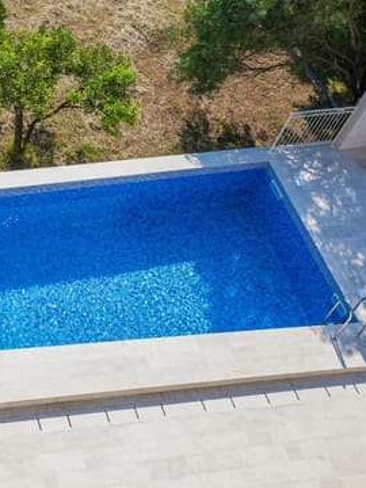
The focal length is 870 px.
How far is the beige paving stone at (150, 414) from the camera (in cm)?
1019.5
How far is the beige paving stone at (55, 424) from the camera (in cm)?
993.8
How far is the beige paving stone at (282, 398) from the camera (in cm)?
1060.2
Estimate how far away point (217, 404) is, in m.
10.398
